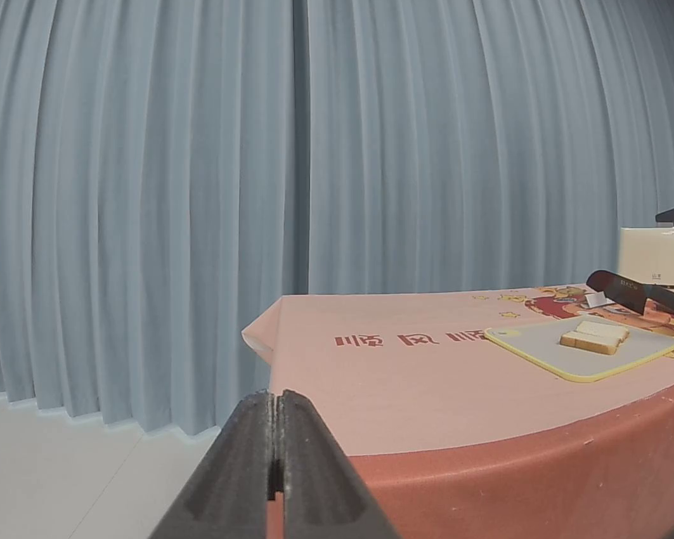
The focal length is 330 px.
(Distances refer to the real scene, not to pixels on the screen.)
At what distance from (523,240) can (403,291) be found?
592 millimetres

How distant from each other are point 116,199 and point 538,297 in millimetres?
1463

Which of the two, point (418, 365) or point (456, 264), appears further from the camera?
point (456, 264)

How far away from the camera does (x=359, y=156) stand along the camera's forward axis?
1.221m

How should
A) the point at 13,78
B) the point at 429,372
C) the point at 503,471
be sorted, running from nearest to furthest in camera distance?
the point at 503,471 < the point at 429,372 < the point at 13,78

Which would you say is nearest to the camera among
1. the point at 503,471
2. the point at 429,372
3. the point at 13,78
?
the point at 503,471

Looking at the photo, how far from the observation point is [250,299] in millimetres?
1236

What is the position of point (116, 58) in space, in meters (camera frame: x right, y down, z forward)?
(-0.915, -0.904, 1.020)

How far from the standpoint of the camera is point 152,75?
104.0cm

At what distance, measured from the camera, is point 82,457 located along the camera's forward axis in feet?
3.206

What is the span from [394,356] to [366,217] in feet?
2.901

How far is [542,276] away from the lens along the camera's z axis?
138.4 cm

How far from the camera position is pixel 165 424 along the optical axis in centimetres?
130.5

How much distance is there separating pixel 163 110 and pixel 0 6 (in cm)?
132.6

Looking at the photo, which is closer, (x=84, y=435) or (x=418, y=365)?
(x=418, y=365)

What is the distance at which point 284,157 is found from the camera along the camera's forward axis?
115.7cm

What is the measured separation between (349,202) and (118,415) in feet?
4.575

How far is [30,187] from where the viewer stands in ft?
3.325

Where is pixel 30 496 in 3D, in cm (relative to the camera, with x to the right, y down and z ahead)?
(-96.5, 83.2, 69.7)

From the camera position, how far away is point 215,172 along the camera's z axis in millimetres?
1171

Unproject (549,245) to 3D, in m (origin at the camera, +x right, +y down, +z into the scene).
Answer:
(0.977, -0.084, 1.425)

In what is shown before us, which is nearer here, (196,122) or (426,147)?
(196,122)

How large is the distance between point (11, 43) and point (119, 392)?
1.861m
